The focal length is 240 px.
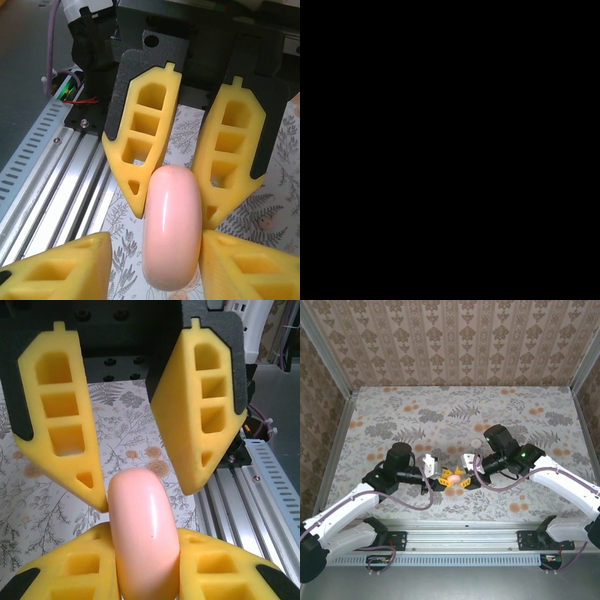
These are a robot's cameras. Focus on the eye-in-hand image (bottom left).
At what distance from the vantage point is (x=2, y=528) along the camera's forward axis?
321 mm

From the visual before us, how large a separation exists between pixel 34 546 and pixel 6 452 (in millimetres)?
206

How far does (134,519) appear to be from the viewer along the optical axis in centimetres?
6.9

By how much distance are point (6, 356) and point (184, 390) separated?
6.2 cm

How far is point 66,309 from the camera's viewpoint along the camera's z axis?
0.08 m

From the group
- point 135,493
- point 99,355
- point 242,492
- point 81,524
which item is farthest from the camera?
point 242,492

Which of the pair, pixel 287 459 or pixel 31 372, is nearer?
pixel 31 372

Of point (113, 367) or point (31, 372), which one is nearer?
point (31, 372)

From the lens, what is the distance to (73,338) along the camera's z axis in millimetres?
80

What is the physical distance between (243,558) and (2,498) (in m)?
0.38

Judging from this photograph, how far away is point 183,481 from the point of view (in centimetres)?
10.5

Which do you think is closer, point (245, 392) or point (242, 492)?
point (245, 392)

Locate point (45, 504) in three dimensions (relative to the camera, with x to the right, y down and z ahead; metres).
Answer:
(-0.153, 0.079, 0.352)

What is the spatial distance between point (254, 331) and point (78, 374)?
1.107ft

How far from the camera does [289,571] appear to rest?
287mm

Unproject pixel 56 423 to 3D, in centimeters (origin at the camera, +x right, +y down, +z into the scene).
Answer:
(-3.1, -0.9, 7.9)

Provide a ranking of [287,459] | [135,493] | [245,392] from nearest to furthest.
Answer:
[135,493] < [245,392] < [287,459]

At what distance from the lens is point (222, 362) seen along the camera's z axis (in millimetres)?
94

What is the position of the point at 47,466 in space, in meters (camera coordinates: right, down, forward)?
(-0.034, 0.006, 0.079)

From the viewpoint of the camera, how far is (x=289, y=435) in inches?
18.70

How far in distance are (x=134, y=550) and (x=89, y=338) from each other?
3.73 inches

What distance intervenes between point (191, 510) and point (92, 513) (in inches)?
5.50

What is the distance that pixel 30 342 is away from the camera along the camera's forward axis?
0.08 meters
